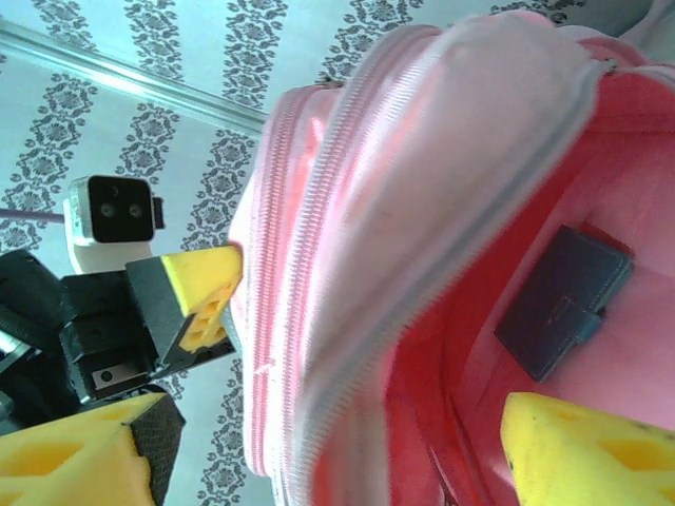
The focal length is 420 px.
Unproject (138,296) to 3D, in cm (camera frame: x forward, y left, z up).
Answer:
(22.2, 10.7, -2.1)

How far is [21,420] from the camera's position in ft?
0.85

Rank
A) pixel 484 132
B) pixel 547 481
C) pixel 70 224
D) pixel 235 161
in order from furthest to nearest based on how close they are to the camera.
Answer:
pixel 235 161 > pixel 70 224 > pixel 484 132 > pixel 547 481

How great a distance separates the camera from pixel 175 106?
71.8cm

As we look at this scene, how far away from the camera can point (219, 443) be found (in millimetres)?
683

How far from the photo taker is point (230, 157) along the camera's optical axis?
2.443 ft

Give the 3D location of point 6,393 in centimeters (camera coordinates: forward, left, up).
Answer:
(26.3, 21.2, -8.7)

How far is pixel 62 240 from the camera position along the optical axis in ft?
2.13

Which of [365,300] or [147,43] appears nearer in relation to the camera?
[365,300]

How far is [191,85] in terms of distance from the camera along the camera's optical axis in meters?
0.70

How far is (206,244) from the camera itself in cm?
71.6

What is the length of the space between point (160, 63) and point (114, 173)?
193 mm

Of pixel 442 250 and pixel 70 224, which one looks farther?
pixel 70 224

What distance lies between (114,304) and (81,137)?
0.58 m

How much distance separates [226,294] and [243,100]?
1.922 ft

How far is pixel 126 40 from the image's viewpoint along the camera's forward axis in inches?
24.27

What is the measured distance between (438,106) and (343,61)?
498 mm
